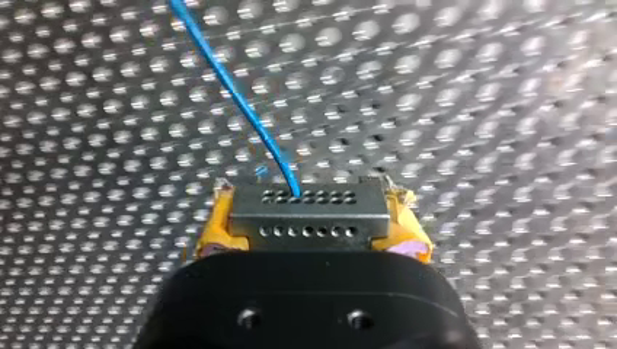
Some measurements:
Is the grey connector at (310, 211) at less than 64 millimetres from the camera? nope
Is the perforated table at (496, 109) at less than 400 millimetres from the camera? yep
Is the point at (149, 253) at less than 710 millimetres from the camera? yep
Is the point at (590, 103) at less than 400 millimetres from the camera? yep
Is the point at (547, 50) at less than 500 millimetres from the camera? yep
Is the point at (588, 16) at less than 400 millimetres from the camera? yep
